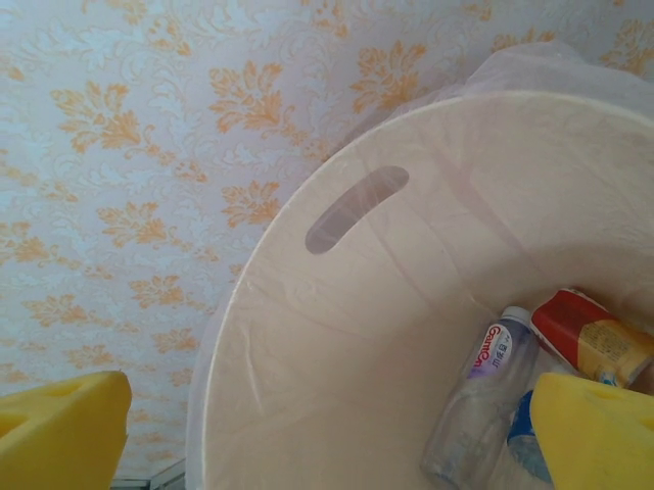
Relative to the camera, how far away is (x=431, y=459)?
349 millimetres

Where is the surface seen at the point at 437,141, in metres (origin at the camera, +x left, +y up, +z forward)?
(-0.062, 0.058, 0.231)

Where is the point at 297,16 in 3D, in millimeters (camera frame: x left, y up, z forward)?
(19, 130, 230)

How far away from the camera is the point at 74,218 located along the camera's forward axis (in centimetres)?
30.3

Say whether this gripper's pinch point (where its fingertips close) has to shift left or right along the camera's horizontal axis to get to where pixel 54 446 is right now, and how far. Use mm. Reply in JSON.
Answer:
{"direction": "left", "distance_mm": 49}

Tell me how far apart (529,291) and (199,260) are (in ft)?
1.016

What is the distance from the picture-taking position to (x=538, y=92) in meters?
0.168

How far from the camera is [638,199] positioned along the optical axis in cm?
17.7

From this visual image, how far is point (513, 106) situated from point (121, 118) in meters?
0.230

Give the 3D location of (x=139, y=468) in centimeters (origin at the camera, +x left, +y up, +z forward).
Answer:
(35.9, -42.5, 74.1)

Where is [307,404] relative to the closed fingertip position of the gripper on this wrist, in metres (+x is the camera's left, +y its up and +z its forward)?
(0.018, -0.084, 0.197)

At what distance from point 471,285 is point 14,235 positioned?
1.249ft

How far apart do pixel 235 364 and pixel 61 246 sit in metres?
0.184

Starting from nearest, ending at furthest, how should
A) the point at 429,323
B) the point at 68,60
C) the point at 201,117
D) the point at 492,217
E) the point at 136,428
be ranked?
the point at 68,60
the point at 201,117
the point at 492,217
the point at 429,323
the point at 136,428

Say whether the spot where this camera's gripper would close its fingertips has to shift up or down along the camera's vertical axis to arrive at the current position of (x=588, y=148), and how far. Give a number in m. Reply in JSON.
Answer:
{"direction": "up", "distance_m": 0.076}

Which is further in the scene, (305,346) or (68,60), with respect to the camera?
(305,346)

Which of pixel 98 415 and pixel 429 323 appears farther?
pixel 429 323

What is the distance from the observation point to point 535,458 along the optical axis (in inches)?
12.27

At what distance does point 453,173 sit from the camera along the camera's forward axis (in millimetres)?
254

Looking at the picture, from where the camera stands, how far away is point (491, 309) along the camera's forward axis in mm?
400

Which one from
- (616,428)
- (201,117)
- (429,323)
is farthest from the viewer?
(429,323)

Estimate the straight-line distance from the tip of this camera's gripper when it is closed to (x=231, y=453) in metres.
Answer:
0.174

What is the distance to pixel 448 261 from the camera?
13.31 inches

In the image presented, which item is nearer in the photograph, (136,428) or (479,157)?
(479,157)

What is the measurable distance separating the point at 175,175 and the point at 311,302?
0.453 feet

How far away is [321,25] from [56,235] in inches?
10.03

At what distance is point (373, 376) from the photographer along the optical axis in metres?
0.345
